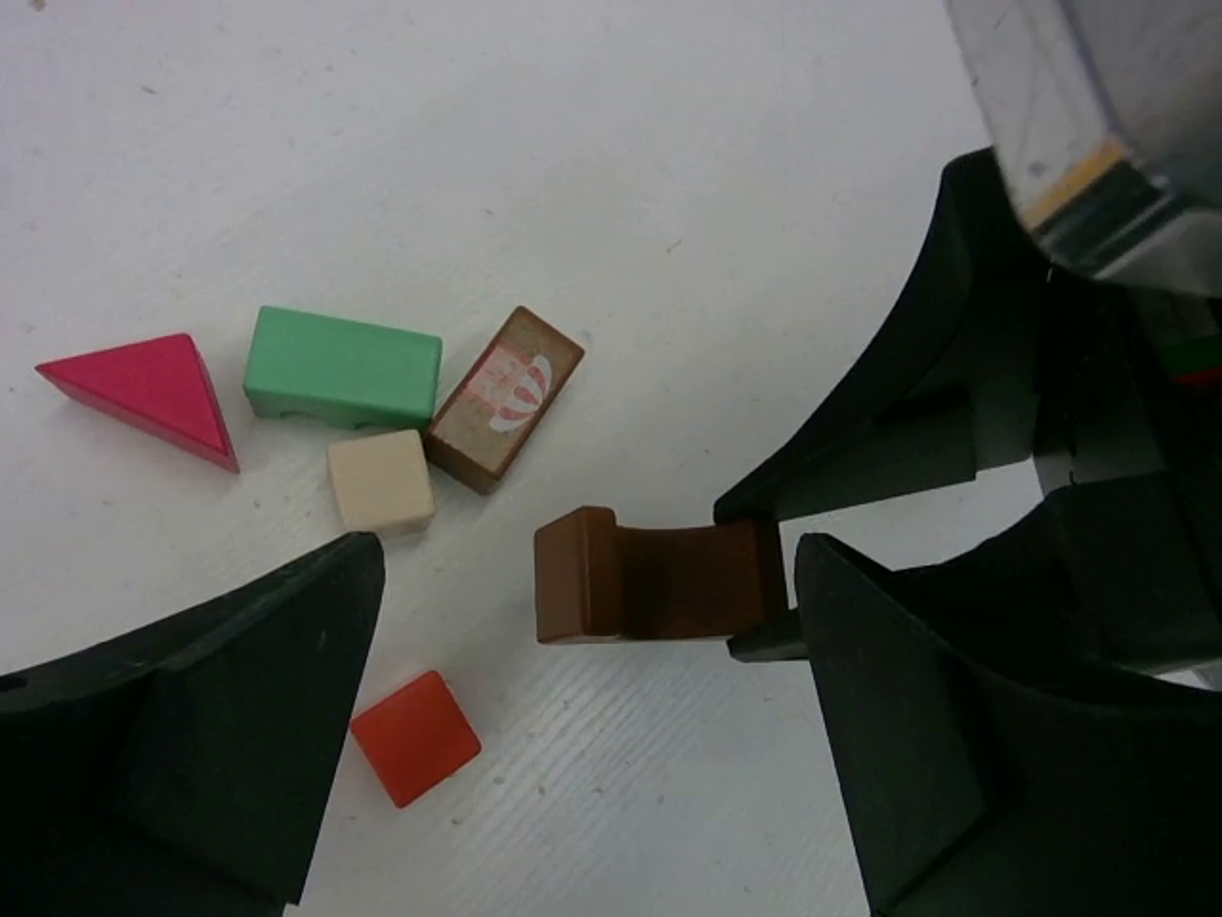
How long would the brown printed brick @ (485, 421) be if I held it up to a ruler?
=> 6.5 cm
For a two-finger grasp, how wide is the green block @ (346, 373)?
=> 3.6 cm
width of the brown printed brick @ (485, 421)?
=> 2.9 cm
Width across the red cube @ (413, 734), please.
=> 2.9 cm
